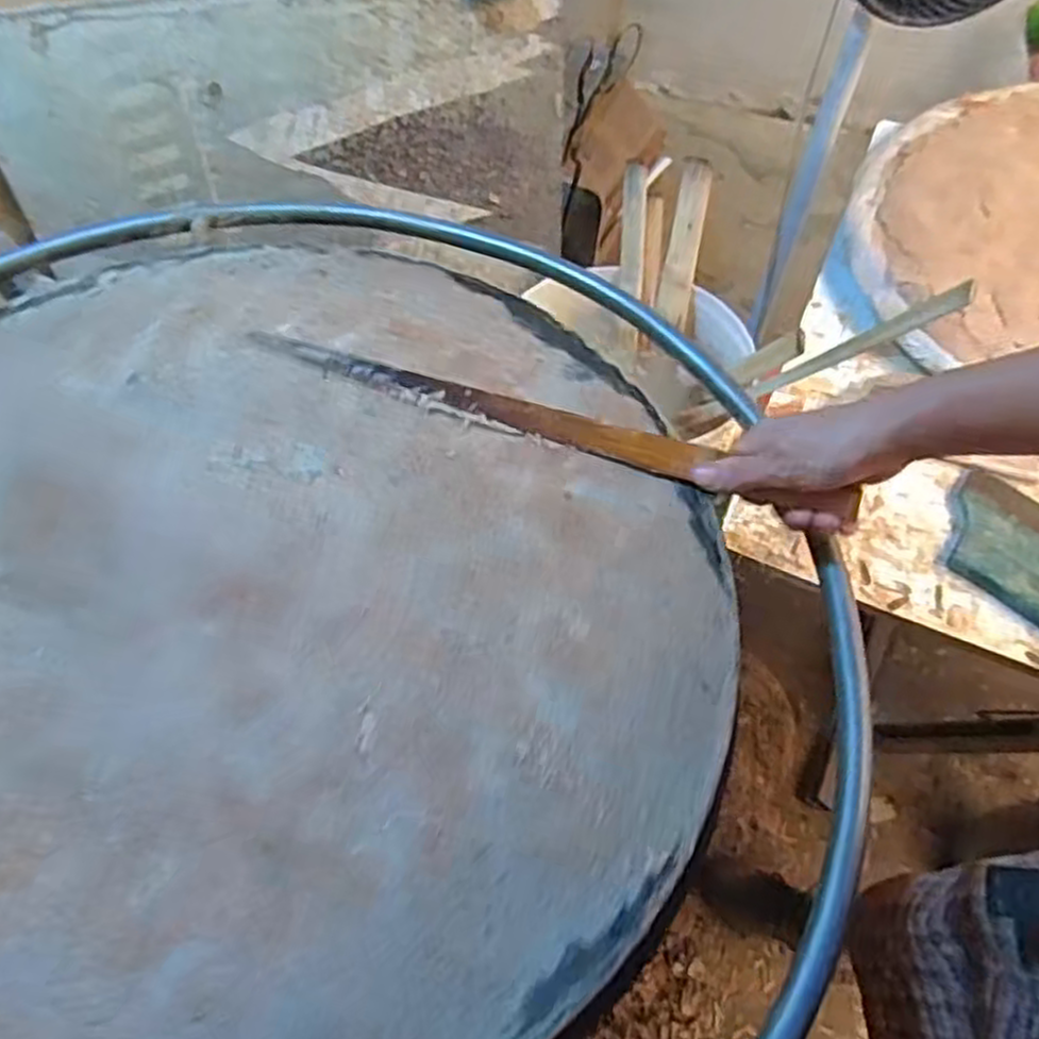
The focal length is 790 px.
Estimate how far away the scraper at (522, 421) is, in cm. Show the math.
Endpoints: (260, 340), (722, 460)
Actual size ≈ 34.5 cm
Size in the image = √((722 - 260)² + (460 - 340)²) = 477 px
Distance from the camera = focal length × actual size / size in the image = 790 × 34.5 / 477 = 57.1 cm
